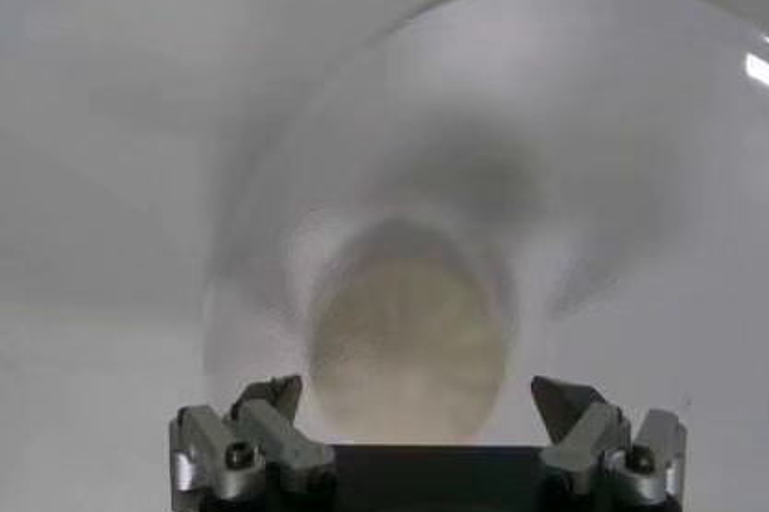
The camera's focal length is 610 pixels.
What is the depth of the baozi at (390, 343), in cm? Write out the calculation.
Physical size ≈ 7.8 cm
Edge pixels: (310, 343), (502, 343)
Apparent size = 502 - 310 = 192 px
Depth = focal length · physical size / apparent size = 610 · 7.8 / 192 = 24.8 cm
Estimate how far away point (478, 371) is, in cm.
24.3
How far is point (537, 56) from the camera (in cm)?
25.1
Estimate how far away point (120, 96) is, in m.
0.261
